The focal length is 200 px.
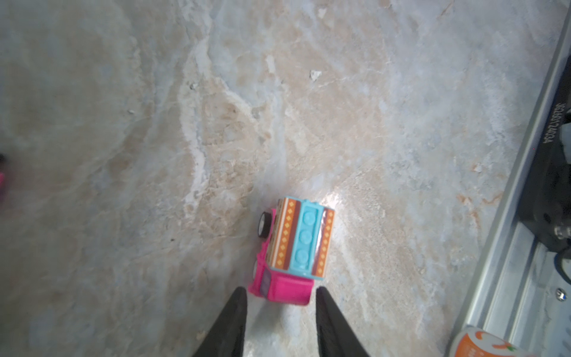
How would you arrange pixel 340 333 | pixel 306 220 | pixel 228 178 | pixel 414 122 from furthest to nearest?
1. pixel 414 122
2. pixel 228 178
3. pixel 306 220
4. pixel 340 333

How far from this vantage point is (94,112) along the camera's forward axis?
9.7 centimetres

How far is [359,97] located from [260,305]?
13.9cm

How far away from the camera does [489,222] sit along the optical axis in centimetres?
16.4

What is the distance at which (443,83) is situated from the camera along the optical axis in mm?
163

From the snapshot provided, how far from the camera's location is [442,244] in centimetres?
14.9

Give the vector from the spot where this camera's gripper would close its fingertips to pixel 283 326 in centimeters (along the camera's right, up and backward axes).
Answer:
(0.2, -2.5, -1.9)

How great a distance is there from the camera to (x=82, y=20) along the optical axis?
99 millimetres

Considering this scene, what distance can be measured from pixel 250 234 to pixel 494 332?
206 millimetres

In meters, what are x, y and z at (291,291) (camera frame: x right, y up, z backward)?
(0.005, -0.044, -0.087)

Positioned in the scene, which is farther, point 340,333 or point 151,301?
point 151,301

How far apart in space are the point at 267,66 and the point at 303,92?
0.087ft

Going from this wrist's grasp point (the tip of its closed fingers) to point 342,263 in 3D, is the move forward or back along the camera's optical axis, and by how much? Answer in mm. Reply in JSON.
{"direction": "forward", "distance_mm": 32}

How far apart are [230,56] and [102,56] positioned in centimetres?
6.3

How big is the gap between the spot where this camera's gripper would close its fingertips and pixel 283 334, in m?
0.035

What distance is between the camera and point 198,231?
0.346 feet

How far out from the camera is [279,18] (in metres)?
0.128

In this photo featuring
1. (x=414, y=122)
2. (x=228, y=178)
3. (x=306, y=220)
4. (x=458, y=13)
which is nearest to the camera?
(x=306, y=220)

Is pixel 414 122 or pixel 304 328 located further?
pixel 414 122

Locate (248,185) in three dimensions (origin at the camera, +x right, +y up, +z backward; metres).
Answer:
(-0.019, -0.001, -0.114)

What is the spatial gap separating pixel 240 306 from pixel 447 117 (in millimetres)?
195

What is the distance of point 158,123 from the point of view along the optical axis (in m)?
0.104

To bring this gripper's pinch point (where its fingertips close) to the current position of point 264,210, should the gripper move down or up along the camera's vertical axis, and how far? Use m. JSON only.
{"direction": "up", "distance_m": 0.036}

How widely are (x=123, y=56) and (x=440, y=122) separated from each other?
0.215 m

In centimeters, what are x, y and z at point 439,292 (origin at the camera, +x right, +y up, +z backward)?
(11.6, -7.4, -14.5)

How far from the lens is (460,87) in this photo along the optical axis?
167 mm

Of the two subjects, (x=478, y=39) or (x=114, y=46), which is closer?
(x=114, y=46)
